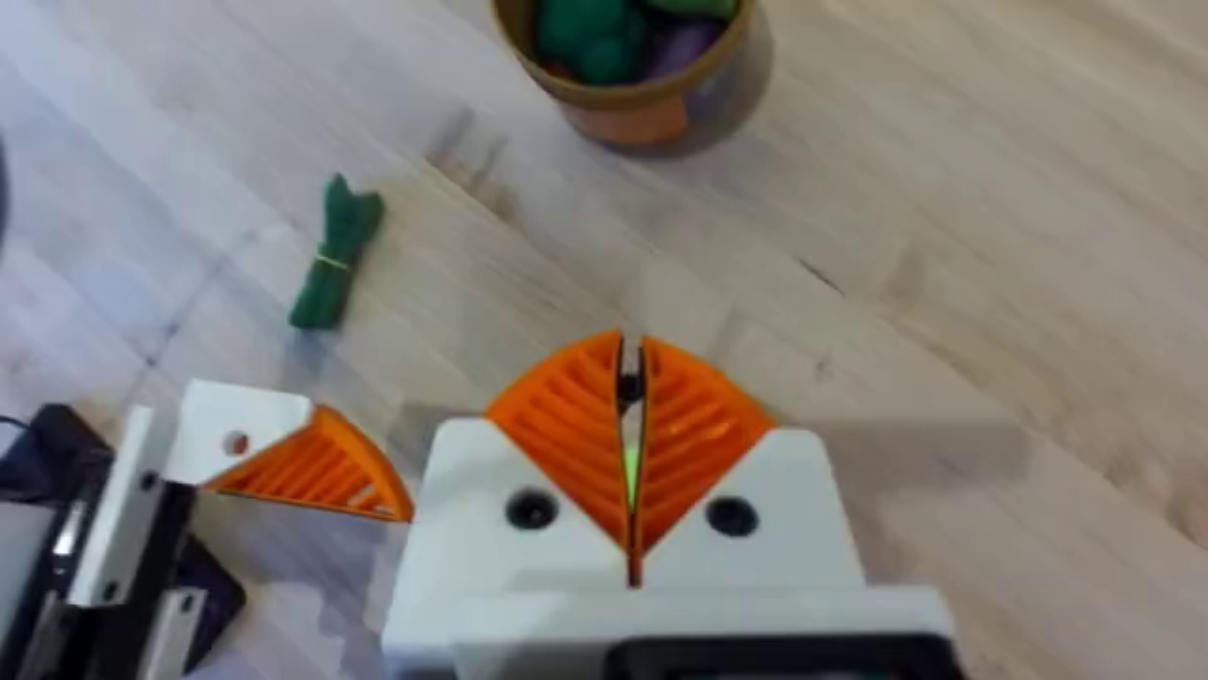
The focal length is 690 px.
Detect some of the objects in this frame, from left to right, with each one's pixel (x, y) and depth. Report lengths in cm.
- green cloth bundle: [352, 220], 44.9 cm
- green cloth bundle: [603, 42], 39.5 cm
- brown bowl: [663, 110], 36.9 cm
- purple ball: [686, 42], 39.4 cm

